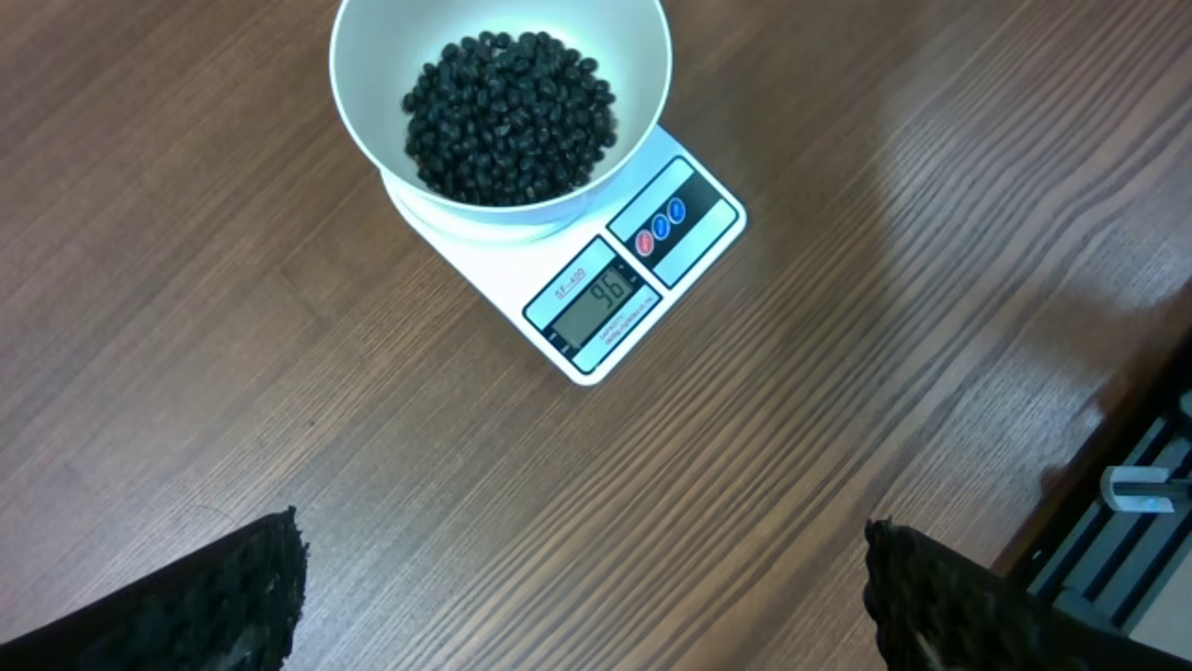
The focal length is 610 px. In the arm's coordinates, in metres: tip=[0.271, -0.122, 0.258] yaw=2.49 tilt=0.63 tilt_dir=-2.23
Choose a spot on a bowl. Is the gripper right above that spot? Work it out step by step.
Bowl: at (354, 77)
Going straight down, the gripper lands at: (591, 472)
Gap right in the picture: about -0.120 m
Gap up in the picture: about 0.197 m
Picture right, in the arm's axes = (cos(yaw), sin(yaw)) = (cos(2.49), sin(2.49)) = (-0.795, 0.606)
Picture up, in the arm's axes = (-sin(yaw), cos(yaw)) = (-0.606, -0.795)
Move = gap right * picture right + gap up * picture up = -0.120 * (-0.795, 0.606) + 0.197 * (-0.606, -0.795) = (-0.024, -0.229) m
Target = tip + move = (0.271, -0.122) + (-0.024, -0.229) = (0.247, -0.351) m
Distance to move = sqrt((-0.024)^2 + (-0.229)^2) = 0.230 m
Lined up (within 0.02 m)? 0.230 >= 0.02, so no
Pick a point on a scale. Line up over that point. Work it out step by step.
Scale: at (624, 280)
Going straight down, the gripper lands at: (591, 472)
Gap right in the picture: about 0.019 m
Gap up in the picture: about 0.114 m
Picture right, in the arm's axes = (cos(yaw), sin(yaw)) = (cos(2.49), sin(2.49)) = (-0.795, 0.606)
Picture up, in the arm's axes = (-sin(yaw), cos(yaw)) = (-0.606, -0.795)
Move = gap right * picture right + gap up * picture up = 0.019 * (-0.795, 0.606) + 0.114 * (-0.606, -0.795) = (-0.084, -0.079) m
Target = tip + move = (0.271, -0.122) + (-0.084, -0.079) = (0.187, -0.201) m
Distance to move = sqrt((-0.084)^2 + (-0.079)^2) = 0.115 m
Lined up before moving (within 0.02 m)? 0.115 >= 0.02, so no
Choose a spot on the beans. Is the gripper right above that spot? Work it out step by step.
Beans: at (507, 116)
Going straight down, the gripper lands at: (591, 472)
Gap right in the picture: about -0.050 m
Gap up in the picture: about 0.199 m
Picture right, in the arm's axes = (cos(yaw), sin(yaw)) = (cos(2.49), sin(2.49)) = (-0.795, 0.606)
Picture up, in the arm's axes = (-sin(yaw), cos(yaw)) = (-0.606, -0.795)
Move = gap right * picture right + gap up * picture up = -0.050 * (-0.795, 0.606) + 0.199 * (-0.606, -0.795) = (-0.081, -0.189) m
Target = tip + move = (0.271, -0.122) + (-0.081, -0.189) = (0.190, -0.311) m
Distance to move = sqrt((-0.081)^2 + (-0.189)^2) = 0.206 m
Lined up (within 0.02 m)? 0.206 >= 0.02, so no
